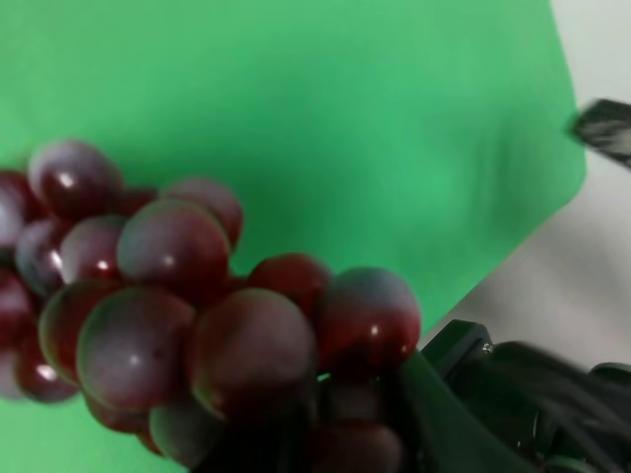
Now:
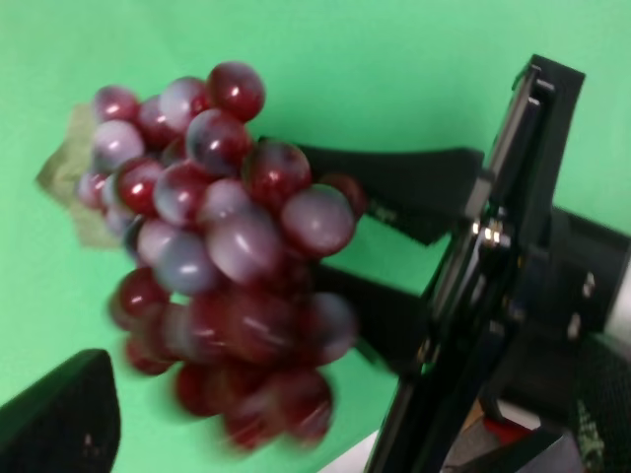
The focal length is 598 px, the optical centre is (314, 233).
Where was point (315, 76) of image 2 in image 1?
[170, 100]
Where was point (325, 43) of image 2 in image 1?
[181, 64]
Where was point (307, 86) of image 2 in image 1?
[161, 111]
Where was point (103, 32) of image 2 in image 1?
out of view
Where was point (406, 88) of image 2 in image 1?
[276, 112]
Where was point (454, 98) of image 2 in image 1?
[328, 122]
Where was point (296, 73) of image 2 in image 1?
[147, 97]
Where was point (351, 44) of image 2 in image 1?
[211, 65]
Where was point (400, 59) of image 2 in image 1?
[268, 82]
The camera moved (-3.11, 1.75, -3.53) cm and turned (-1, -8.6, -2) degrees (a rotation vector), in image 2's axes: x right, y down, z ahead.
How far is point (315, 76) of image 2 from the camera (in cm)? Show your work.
Match in image 1: (170, 100)
Lens distortion: small
Without the rotation = (170, 100) rotated by (1, 8.6, 2) degrees = (267, 89)
Disparity in x = 267 − 315 = -48 px
Pixels from centre = 267 − 314 = -47 px
Depth = (focal length × move right − pixels from centre × move ahead) ÷ disparity = (598 × (-3.11) − (-47) × (-3.53)) ÷ (-48) = (-1859.78 − 165.91) ÷ (-48) = -2025.69 ÷ (-48) = 42.2 cm
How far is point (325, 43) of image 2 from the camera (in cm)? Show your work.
Match in image 1: (181, 64)
Lens distortion: small
Without the rotation = (181, 64) rotated by (1, 8.6, 2) degrees = (278, 53)
Disparity in x = 278 − 325 = -47 px
Pixels from centre = 278 − 314 = -36 px
Depth = (focal length × move right − pixels from centre × move ahead) ÷ disparity = (598 × (-3.11) − (-36) × (-3.53)) ÷ (-47) = (-1859.78 − 127.08) ÷ (-47) = -1986.86 ÷ (-47) = 42.3 cm
